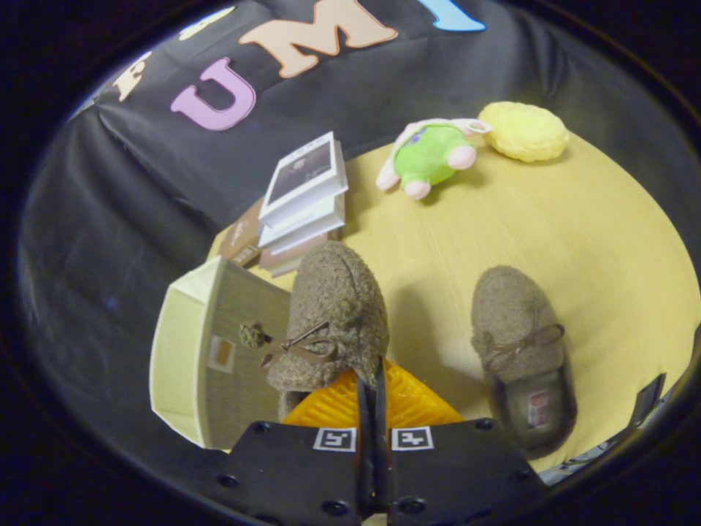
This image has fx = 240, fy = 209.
the spot at pixel [377, 355] camera range (millimeters):
130
deeper of the box at [208, 358] and the spot at pixel [380, 160]:
spot at pixel [380, 160]
sensor-to-spot at pixel [468, 106] distance (millimeters):
511
